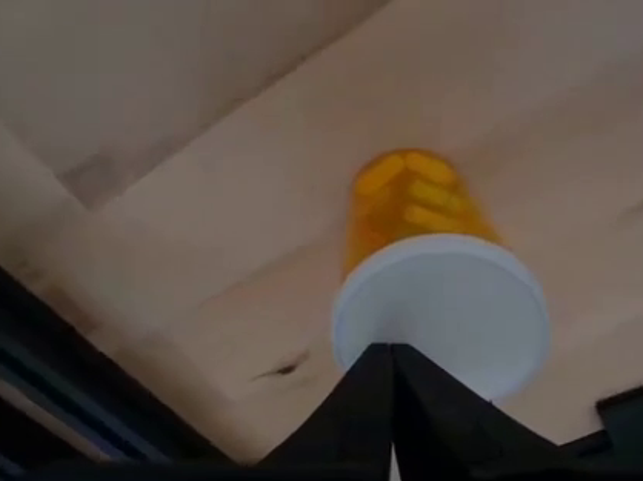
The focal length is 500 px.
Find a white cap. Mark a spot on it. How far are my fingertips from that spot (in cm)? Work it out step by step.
Where the fingertips would meet: pixel (395, 368), depth ≈ 11.0 cm
White cap: pixel (440, 294), depth ≈ 10.2 cm
Forward = object depth - fingertip depth = 10.2 - 11.0 = -0.8 cm
Right of the fingertips ≈ 0.9 cm
Down from the fingertips ≈ -1.6 cm
Total distance = √(forward² + right² + down²) = √((-0.8)² + 0.9² + (-1.6)²) = 2.0 cm
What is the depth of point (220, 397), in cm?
18.9
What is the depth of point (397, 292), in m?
0.102
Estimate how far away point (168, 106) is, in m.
0.136
